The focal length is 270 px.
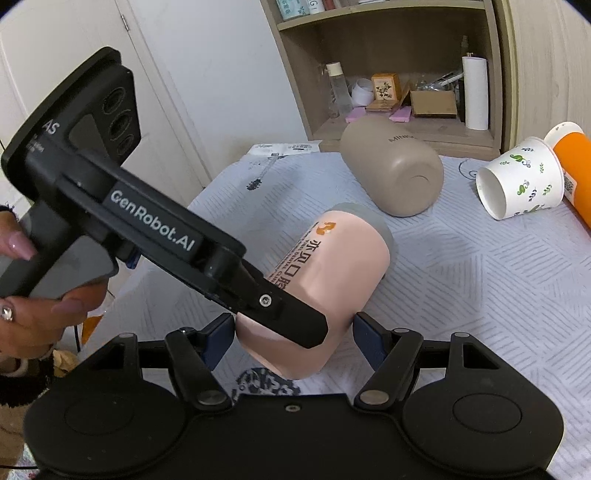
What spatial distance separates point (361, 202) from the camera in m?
0.281

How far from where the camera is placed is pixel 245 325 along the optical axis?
0.438ft

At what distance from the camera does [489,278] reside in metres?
0.174

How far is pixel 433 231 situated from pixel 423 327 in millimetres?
97

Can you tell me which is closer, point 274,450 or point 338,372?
point 274,450

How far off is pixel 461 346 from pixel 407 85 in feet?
2.533

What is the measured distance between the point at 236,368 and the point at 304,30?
30.84 inches

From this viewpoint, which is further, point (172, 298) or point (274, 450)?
point (172, 298)

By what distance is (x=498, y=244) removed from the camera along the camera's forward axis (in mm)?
192

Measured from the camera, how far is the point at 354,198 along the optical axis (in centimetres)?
28.8

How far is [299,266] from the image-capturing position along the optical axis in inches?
5.90

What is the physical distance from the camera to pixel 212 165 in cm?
144.5

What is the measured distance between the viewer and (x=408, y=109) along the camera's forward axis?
1.999ft

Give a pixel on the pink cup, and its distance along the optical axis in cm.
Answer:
(332, 273), 14.7 cm

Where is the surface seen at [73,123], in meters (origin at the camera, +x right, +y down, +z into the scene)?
(-0.105, -0.063, 0.088)

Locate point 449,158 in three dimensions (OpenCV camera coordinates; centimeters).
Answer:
(20.0, -12.5, 29.6)

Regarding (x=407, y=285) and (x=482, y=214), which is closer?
(x=407, y=285)

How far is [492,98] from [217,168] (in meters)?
1.353
